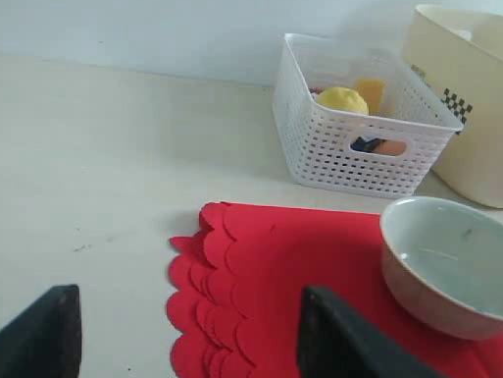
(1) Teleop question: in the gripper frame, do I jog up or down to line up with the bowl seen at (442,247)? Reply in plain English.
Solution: In the end effector's frame, pointing straight at the bowl seen at (442,247) requires the gripper to move down.
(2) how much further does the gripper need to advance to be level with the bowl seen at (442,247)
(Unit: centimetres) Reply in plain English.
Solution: The remaining forward travel before the fingers are even with the bowl is 25.9 centimeters.
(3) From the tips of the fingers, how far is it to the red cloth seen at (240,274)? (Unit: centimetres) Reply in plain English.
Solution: The distance separating the red cloth from the fingertips is 25.3 centimeters.
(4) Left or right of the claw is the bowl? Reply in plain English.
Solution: To grasp the bowl, the jaws have to slide right.
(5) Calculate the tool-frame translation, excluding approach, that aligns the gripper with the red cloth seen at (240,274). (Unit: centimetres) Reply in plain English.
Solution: In the gripper's own frame, pointing the fingers straight at the red cloth seen at (240,274) calls for a shift of 3.7 centimeters right and 11.6 centimeters down.
